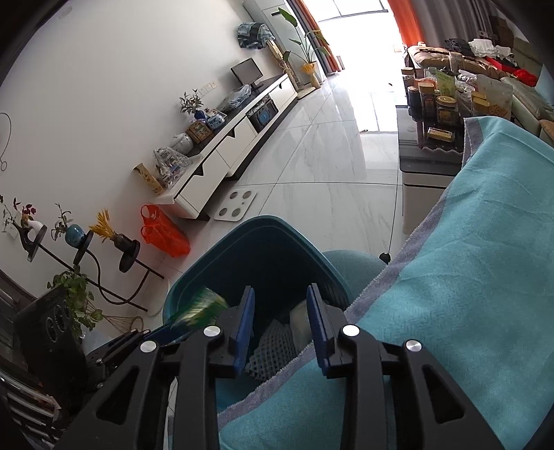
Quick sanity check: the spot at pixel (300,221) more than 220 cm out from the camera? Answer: no
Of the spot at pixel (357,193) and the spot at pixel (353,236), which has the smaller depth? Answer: spot at pixel (353,236)
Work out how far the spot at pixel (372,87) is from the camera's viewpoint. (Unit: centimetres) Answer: 167.9
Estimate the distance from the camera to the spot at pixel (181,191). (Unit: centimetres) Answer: 123.6
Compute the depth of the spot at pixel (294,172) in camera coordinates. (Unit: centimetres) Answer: 131.6
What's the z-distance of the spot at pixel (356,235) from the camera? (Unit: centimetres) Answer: 86.8
